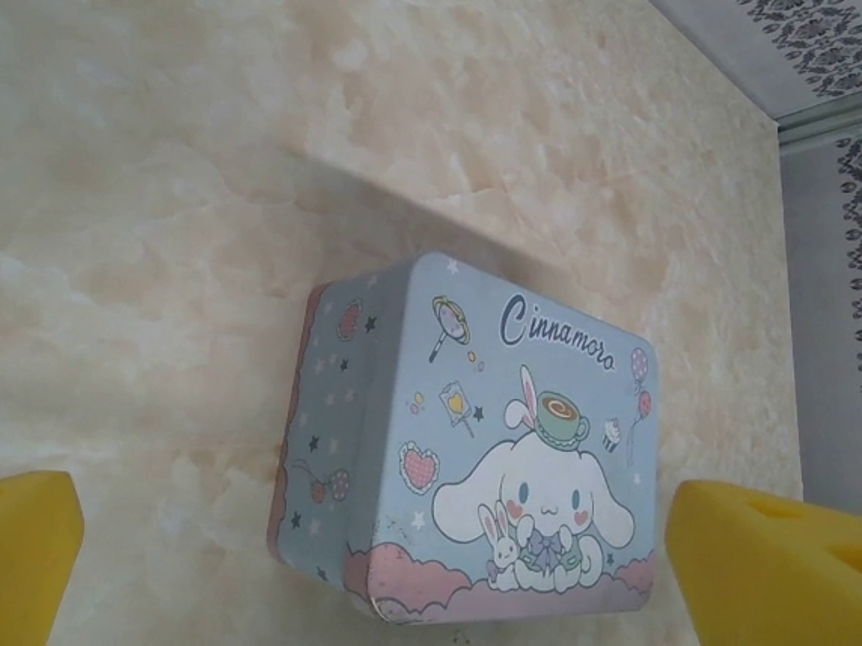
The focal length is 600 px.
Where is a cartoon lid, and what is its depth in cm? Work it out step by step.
Position in the image: (501, 435)
Endpoints: (499, 613), (512, 285)
Apparent size = √((512 - 499)² + (613 - 285)²) = 328 px
Actual size ≈ 12.6 cm
Depth = focal length × actual size / apparent size = 600 × 12.6 / 328 = 23.0 cm
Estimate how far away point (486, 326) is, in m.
0.234
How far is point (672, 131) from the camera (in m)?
0.528
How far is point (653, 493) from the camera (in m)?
0.289
